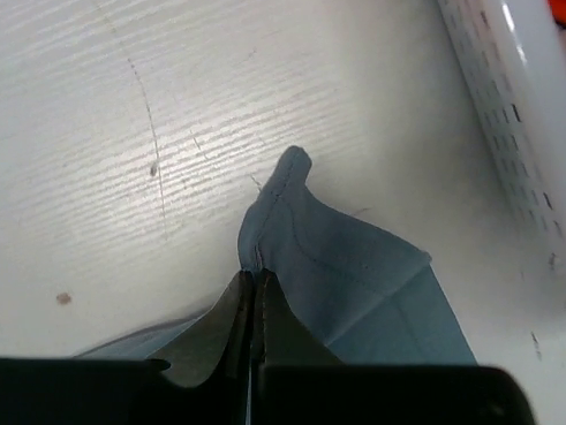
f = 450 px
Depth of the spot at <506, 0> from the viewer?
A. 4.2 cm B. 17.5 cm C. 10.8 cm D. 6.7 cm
C.
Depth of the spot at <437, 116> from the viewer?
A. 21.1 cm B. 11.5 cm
A.
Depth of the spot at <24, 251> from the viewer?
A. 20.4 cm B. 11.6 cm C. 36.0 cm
A.
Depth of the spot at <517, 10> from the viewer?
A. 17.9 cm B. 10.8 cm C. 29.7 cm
B.
